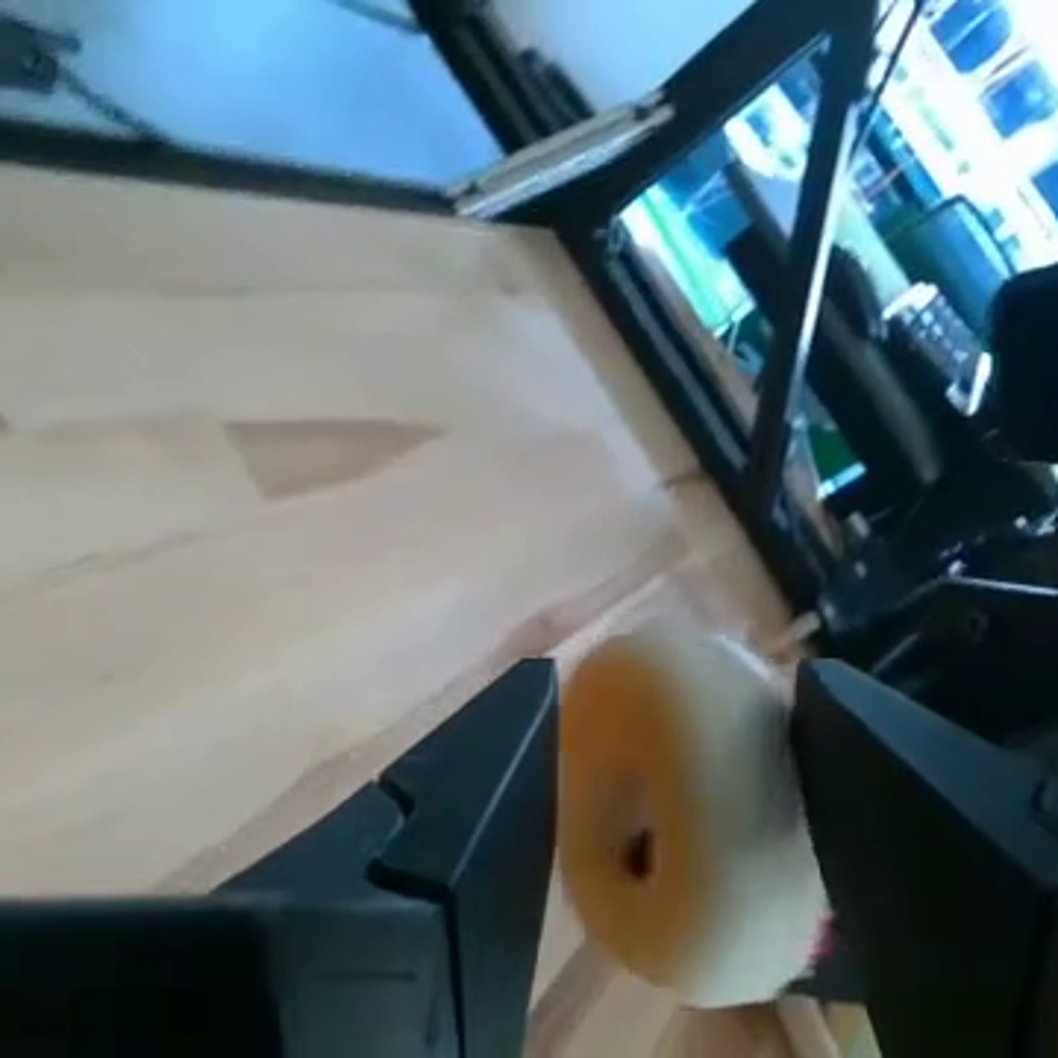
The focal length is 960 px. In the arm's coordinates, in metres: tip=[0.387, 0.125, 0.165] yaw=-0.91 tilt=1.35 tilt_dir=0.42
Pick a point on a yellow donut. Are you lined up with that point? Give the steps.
Yellow donut: at (686, 850)
Where the gripper would land if it went straight down: (695, 695)
Gap right in the image ≈ 0.005 m
Gap up in the image ≈ -0.015 m
Image right, in the arm's axes = (cos(yaw), sin(yaw)) = (cos(-0.91), sin(-0.91)) = (0.614, -0.790)
Image up, in the arm's axes = (-sin(yaw), cos(yaw)) = (0.790, 0.614)
Move = gap right × image right + gap up × image up = 0.005 × (0.614, -0.790) + (-0.015) × (0.790, 0.614) = (-0.009, -0.013) m
Goal = tip + move = (0.387, 0.125) + (-0.009, -0.013) = (0.378, 0.112) m
Distance to move = √((-0.009)² + (-0.013)²) = 0.016 m
Lined up (within 0.02 m)? 0.016 < 0.02, so yes
